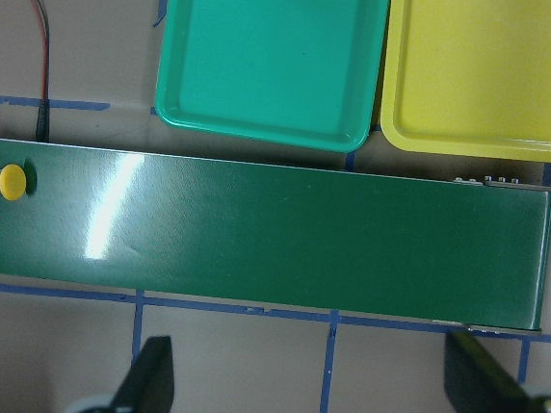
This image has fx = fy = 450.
in-plane offset from the tool axis to the yellow button: 11.5 inches to the left, 1.0 inches up.
remaining stroke from the jaw tips to the yellow button: 12.7 inches.
